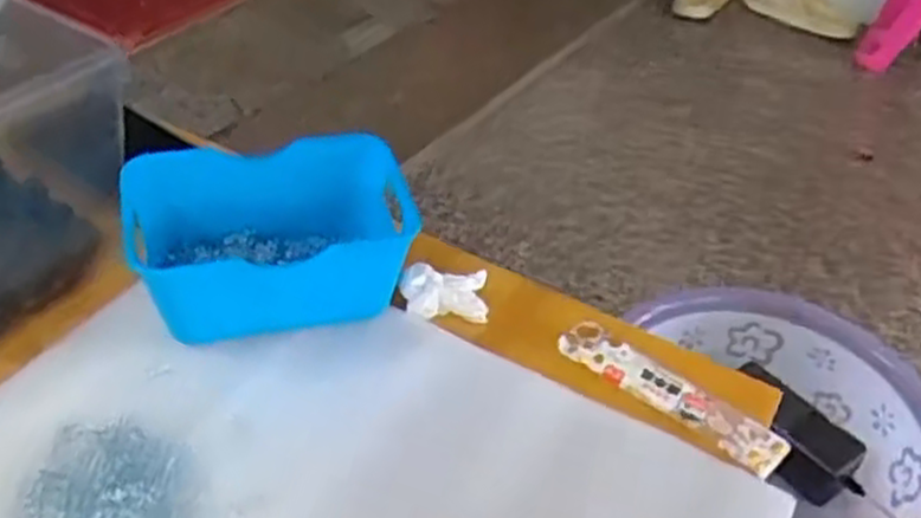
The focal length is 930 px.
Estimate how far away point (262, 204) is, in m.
0.496
